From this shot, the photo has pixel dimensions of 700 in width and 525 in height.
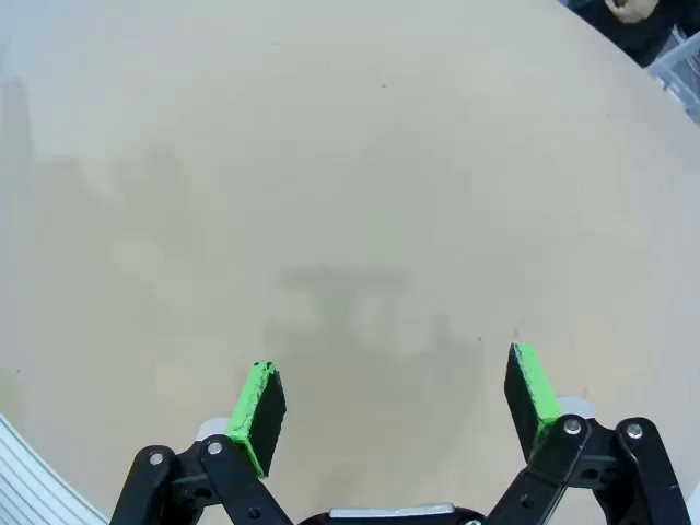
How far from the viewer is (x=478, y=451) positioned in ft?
0.78

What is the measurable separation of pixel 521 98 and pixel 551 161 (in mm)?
54

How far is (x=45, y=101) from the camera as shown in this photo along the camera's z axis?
245mm

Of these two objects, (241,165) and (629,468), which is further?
(241,165)

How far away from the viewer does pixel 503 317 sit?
0.815ft

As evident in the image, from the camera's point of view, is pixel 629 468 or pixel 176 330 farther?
pixel 176 330

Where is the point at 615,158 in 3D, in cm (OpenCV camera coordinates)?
(22.0, -9.3, 26.7)

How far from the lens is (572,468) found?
0.07 metres

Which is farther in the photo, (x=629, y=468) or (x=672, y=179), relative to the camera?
(x=672, y=179)

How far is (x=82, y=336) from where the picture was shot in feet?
0.76

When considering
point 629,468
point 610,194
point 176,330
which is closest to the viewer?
point 629,468

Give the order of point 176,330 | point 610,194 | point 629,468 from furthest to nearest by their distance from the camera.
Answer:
point 610,194 → point 176,330 → point 629,468

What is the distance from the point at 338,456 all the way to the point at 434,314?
11.0cm

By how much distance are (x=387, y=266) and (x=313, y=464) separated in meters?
0.14

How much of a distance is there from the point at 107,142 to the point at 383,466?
30.1cm

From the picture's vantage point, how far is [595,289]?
255 millimetres

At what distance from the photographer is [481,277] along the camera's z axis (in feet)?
0.82

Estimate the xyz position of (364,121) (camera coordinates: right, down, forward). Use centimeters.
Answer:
(1.0, -10.1, 25.7)

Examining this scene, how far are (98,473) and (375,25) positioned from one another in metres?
0.40

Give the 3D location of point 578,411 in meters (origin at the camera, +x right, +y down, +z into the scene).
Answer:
(0.063, 0.039, 0.092)

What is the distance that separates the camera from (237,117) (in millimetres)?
252

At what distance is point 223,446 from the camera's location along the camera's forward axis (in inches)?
3.48

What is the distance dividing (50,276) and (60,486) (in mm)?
167
